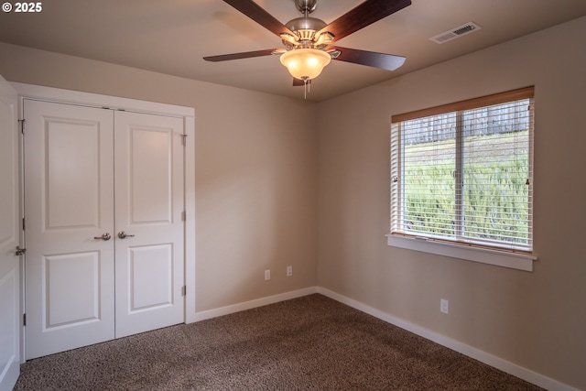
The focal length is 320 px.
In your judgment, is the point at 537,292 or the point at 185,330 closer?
the point at 537,292

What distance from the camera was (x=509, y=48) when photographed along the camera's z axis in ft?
8.02

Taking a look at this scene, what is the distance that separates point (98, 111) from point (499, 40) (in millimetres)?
3340

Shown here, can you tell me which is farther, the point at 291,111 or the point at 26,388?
the point at 291,111

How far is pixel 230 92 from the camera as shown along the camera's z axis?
140 inches

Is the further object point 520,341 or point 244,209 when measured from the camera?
point 244,209

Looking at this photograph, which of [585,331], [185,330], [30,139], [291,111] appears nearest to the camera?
[585,331]

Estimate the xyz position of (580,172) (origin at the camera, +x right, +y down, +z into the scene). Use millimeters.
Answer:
(1899, -151, 2137)

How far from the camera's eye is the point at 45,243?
267 cm

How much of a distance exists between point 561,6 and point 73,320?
426 cm

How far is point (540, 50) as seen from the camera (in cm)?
229

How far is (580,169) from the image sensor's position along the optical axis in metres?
2.13

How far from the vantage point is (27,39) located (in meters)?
2.44

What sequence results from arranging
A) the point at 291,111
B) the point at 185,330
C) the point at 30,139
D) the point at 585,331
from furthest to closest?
the point at 291,111
the point at 185,330
the point at 30,139
the point at 585,331

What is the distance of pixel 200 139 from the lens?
3.38m

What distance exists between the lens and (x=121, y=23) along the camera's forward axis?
2.19 metres

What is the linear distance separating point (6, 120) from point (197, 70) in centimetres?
151

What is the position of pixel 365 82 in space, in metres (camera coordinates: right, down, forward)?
(0.77, -1.19, 3.42)

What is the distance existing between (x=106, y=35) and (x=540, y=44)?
313 centimetres

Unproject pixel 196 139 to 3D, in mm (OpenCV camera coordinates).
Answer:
(-1006, -582, 3363)

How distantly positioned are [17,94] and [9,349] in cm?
188

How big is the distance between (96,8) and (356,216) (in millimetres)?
2982

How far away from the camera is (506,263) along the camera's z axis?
8.09 feet
